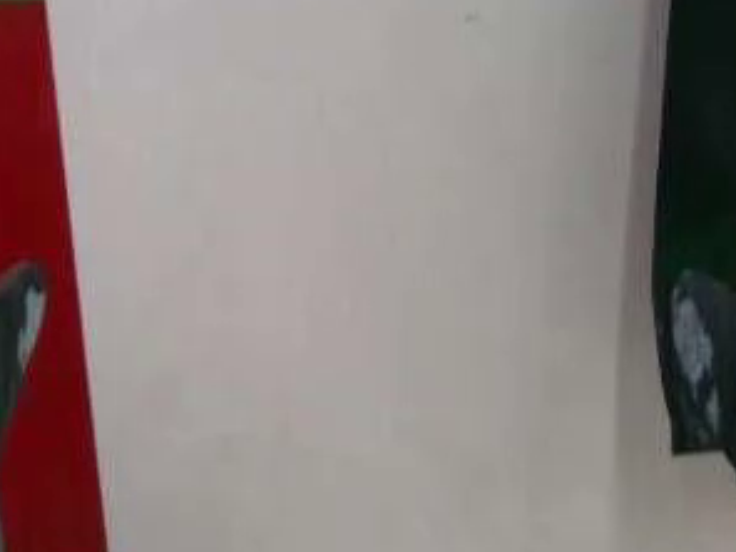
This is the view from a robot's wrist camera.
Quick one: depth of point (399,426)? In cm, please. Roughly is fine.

about 60 centimetres

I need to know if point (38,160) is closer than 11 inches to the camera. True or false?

false

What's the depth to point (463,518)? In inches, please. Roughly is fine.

about 25 inches

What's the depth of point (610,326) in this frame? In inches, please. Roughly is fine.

about 23 inches

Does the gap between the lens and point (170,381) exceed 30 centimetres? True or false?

true

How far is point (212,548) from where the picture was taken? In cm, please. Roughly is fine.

about 64 centimetres

